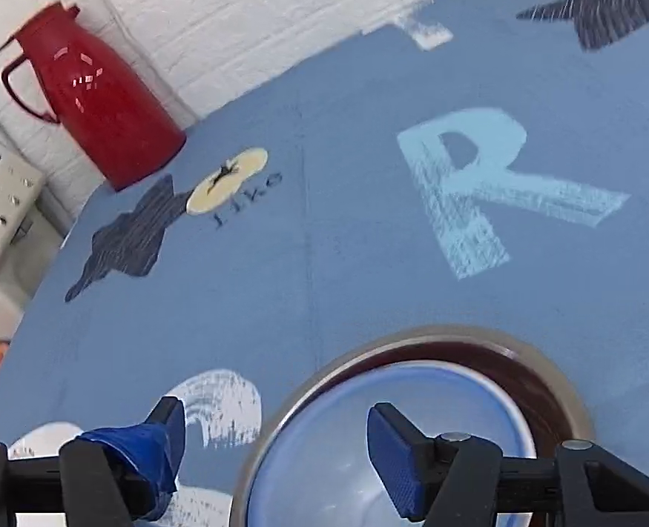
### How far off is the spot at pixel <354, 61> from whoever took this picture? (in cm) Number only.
68.1

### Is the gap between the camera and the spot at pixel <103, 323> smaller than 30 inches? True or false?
True.

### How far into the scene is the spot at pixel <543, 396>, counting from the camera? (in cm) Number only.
19.1

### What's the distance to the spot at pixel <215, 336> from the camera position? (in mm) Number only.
395

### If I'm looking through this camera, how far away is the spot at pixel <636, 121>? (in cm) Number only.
33.2

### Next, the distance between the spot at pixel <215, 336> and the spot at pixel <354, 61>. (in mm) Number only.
441

